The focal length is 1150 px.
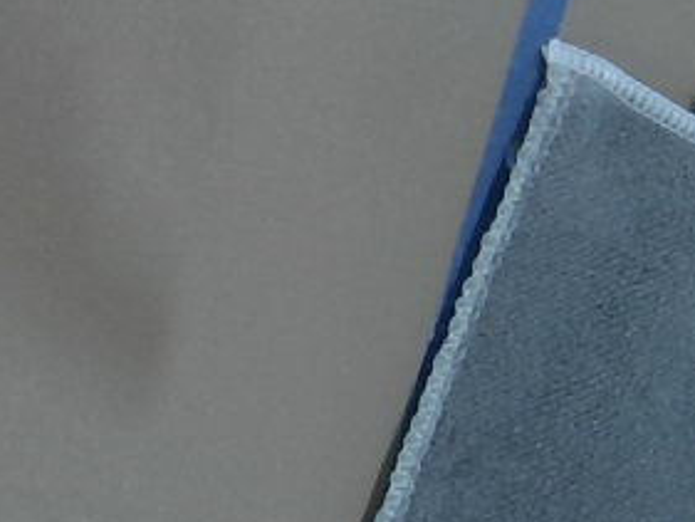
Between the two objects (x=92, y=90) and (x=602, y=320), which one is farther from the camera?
(x=602, y=320)

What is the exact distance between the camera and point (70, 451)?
202mm

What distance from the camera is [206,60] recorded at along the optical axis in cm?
20.4

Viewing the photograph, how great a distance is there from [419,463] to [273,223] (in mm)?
61

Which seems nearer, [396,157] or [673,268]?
[396,157]

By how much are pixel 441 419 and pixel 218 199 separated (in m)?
0.069

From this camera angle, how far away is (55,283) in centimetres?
19.5

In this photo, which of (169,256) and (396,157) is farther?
(396,157)

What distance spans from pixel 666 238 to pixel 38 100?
144mm

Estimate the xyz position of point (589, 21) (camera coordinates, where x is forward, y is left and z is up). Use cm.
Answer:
(24.8, -5.1, 5.1)

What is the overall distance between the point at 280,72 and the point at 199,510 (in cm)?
8.4

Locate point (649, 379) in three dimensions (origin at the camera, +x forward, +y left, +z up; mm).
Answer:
(265, -68, -27)

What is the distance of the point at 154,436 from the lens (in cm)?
21.0

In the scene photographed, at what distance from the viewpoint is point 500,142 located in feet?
0.788

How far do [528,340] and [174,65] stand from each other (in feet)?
0.321

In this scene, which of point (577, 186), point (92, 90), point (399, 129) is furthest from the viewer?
point (577, 186)

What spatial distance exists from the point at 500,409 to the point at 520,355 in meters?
0.012

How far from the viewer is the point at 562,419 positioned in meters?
0.255

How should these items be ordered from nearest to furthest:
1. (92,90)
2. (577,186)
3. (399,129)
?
(92,90)
(399,129)
(577,186)

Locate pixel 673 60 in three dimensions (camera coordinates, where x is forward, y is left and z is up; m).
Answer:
(0.262, -0.073, 0.045)

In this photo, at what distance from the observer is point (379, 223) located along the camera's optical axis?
0.228m

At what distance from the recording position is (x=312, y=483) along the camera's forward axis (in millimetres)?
230

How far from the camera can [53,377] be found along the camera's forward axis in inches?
7.79
